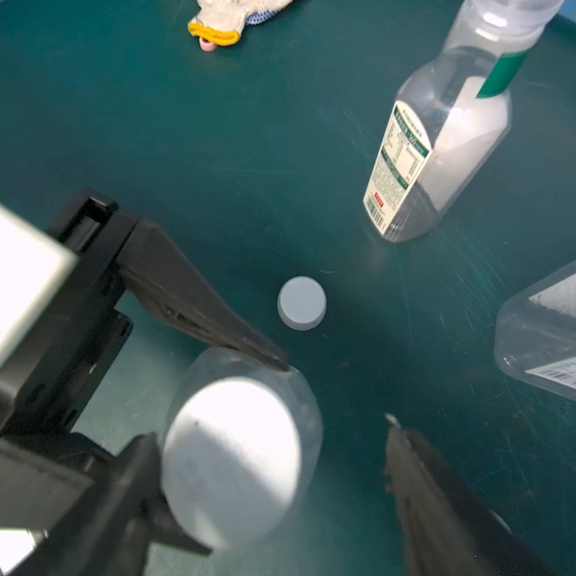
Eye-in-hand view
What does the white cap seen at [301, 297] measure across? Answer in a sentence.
The span of the white cap seen at [301, 297] from edge to edge is 4.0 centimetres.
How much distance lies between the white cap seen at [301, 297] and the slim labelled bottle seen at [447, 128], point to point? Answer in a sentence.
Measured in 3D, the distance from the white cap seen at [301, 297] to the slim labelled bottle seen at [447, 128] is 15.6 centimetres.
